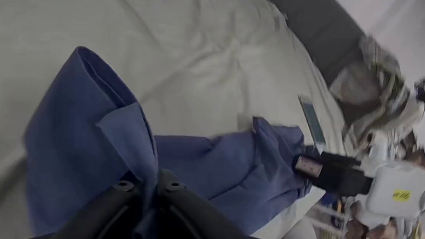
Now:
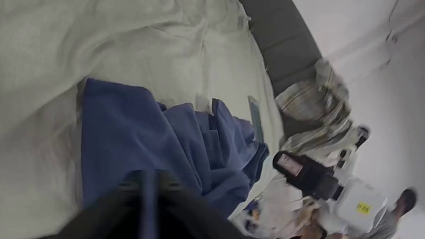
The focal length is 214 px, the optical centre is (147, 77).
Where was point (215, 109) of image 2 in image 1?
[256, 126]
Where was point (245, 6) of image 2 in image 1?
[278, 5]
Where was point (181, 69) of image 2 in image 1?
[218, 96]
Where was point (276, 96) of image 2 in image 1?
[329, 86]
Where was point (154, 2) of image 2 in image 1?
[181, 43]
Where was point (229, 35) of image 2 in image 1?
[265, 43]
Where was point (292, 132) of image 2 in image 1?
[353, 119]
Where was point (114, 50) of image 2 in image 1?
[151, 101]
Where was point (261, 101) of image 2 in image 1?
[314, 96]
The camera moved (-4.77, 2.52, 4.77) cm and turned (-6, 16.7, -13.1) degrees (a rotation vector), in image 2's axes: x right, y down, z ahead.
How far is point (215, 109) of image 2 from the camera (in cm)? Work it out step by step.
Same point in image 1: (256, 126)
Lens distortion: too large to triangulate
Depth by eye: about 33.0 cm
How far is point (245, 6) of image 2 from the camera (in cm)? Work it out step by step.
Same point in image 1: (278, 5)
Lens distortion: too large to triangulate
Depth by eye: about 98.8 cm
